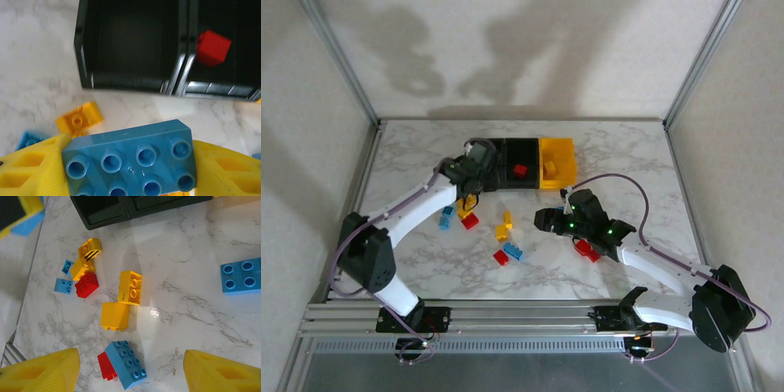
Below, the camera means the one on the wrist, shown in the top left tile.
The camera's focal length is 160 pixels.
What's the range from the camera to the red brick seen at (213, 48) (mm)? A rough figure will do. ~220 millimeters
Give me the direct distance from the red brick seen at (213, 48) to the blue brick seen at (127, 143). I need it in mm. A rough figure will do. ~207 millimeters
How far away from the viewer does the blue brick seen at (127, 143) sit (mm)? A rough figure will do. ~76 millimeters
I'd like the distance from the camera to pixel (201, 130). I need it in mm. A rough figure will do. ~243 millimeters
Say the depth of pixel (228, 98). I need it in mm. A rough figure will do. ~221 millimeters
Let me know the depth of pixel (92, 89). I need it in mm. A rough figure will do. ~212 millimeters
